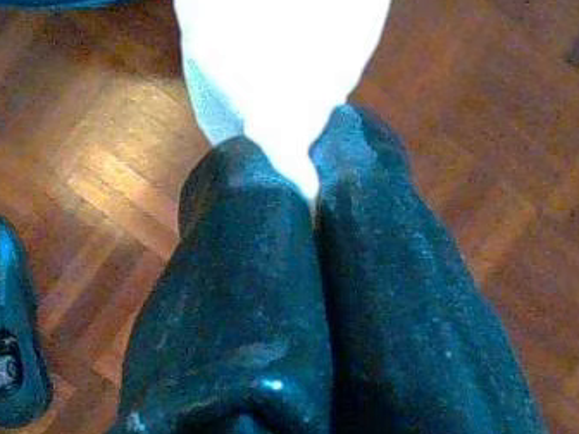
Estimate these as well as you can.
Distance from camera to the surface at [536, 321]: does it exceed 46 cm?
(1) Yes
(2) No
(1) Yes
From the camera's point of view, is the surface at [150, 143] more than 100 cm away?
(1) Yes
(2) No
(2) No
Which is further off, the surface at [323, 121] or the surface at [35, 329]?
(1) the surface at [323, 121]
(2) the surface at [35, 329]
(2) the surface at [35, 329]
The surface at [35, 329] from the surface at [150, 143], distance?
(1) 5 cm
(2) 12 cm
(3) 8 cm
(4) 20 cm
(4) 20 cm
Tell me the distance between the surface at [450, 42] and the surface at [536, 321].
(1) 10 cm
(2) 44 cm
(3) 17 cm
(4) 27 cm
(4) 27 cm
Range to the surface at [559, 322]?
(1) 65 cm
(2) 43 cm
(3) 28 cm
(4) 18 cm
(1) 65 cm
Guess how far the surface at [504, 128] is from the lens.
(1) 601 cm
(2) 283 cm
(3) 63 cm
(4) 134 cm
(3) 63 cm
